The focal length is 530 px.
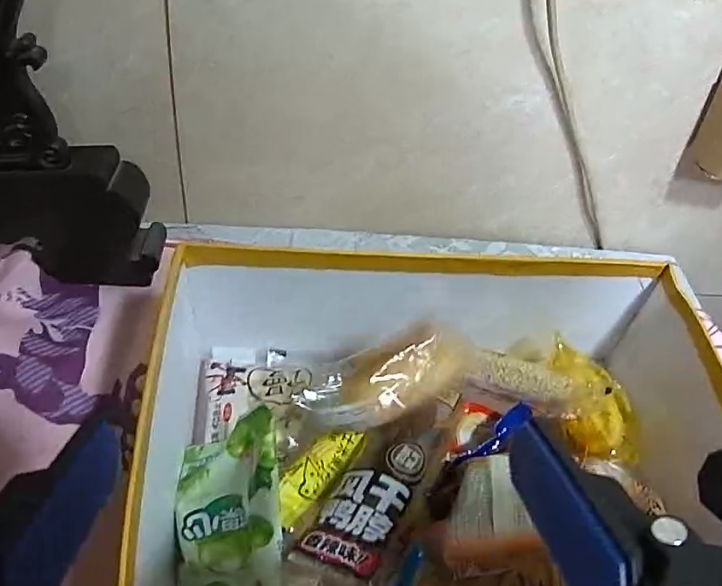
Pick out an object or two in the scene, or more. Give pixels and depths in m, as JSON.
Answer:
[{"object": "yellow-rimmed cardboard box", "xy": [402, 280], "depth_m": 0.309}]

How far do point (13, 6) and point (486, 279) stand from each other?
1.103ft

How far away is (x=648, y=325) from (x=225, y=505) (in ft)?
0.996

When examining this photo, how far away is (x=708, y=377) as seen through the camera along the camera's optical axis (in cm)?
27.5

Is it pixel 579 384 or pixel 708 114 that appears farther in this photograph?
pixel 708 114

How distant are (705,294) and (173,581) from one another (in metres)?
0.694

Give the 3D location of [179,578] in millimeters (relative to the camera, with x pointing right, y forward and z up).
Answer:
(-94, 240, -155)

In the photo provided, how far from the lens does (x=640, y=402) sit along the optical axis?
13.71 inches

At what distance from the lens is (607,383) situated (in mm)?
328

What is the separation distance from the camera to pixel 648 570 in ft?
0.222

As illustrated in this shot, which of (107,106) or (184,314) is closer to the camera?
(184,314)

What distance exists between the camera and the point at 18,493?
0.074 meters

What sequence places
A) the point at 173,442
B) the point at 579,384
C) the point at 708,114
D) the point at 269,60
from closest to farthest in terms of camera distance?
the point at 173,442, the point at 579,384, the point at 269,60, the point at 708,114

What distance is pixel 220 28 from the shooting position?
1.101 ft

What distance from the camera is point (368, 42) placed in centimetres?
35.4

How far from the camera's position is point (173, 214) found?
461mm

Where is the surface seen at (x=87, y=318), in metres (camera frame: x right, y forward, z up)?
(-0.214, 0.374, -0.021)

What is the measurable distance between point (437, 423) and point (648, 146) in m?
0.337
